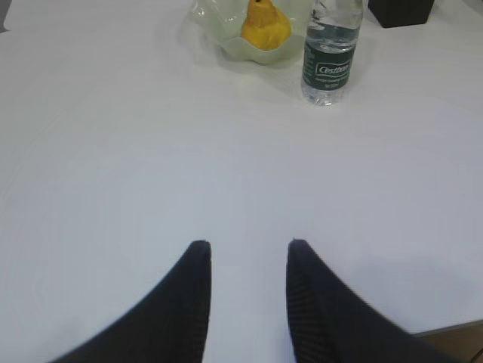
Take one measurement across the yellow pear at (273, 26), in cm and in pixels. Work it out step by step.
Actual size ≈ 6.6 cm
Edge pixels: (246, 19), (290, 31)
Apparent size = √((290 - 246)² + (31 - 19)²) = 46 px
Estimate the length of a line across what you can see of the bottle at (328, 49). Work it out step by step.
Actual size ≈ 5.5 cm
Edge pixels: (306, 44), (352, 55)
Apparent size = √((352 - 306)² + (55 - 44)²) = 47 px
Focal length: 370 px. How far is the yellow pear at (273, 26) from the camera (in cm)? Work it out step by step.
Depth = focal length × actual size / apparent size = 370 × 6.6 / 46 = 53.1 cm
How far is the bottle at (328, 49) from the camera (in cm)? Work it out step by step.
Depth = focal length × actual size / apparent size = 370 × 5.5 / 47 = 43.3 cm
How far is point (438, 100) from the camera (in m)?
0.488
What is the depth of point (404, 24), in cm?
60.0
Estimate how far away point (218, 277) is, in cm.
34.9
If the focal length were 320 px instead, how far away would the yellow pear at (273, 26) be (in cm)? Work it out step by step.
Depth = focal length × actual size / apparent size = 320 × 6.6 / 46 = 45.9 cm
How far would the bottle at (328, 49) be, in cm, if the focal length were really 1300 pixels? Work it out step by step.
Depth = focal length × actual size / apparent size = 1300 × 5.5 / 47 = 152.1 cm
